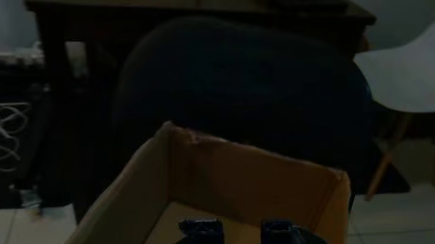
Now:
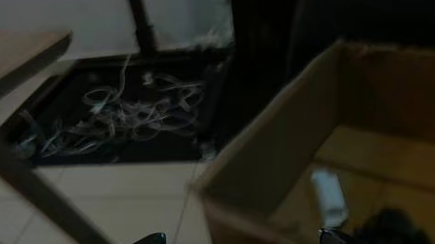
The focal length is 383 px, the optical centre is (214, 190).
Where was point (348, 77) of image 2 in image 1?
[179, 159]
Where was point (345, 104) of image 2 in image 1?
[176, 183]
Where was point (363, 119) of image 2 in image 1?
[195, 198]
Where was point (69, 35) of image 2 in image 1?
out of view
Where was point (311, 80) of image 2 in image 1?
[136, 175]
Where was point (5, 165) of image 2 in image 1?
out of view
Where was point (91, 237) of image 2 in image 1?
out of view
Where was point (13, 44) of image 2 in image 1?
out of view
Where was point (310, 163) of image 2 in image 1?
out of view
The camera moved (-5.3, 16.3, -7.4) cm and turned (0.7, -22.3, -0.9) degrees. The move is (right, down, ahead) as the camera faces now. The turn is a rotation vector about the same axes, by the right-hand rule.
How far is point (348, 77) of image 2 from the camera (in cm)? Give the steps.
In image 1: (179, 159)
Lens distortion: small
Corrected for the turn = (179, 159) rotated by (-0.7, 22.3, 0.9) degrees = (332, 163)
Shift in y = 163 - 77 = 86 px
Pixels from centre = 163 - 190 = -27 px
Depth = (focal length * move down - pixels from centre * move ahead) / shift = (383 * 16.3 - (-27) * (-7.4)) / 86 = (6242.9 - 199.8) / 86 = 6043.1 / 86 = 70.3 cm
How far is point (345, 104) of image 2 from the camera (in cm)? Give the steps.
In image 1: (176, 183)
Lens distortion: small
Corrected for the turn = (176, 183) rotated by (-0.7, 22.3, 0.9) degrees = (328, 188)
Shift in y = 188 - 104 = 84 px
Pixels from centre = 188 - 190 = -2 px
Depth = (focal length * move down - pixels from centre * move ahead) / shift = (383 * 16.3 - (-2) * (-7.4)) / 84 = (6242.9 - 14.8) / 84 = 6228.1 / 84 = 74.1 cm
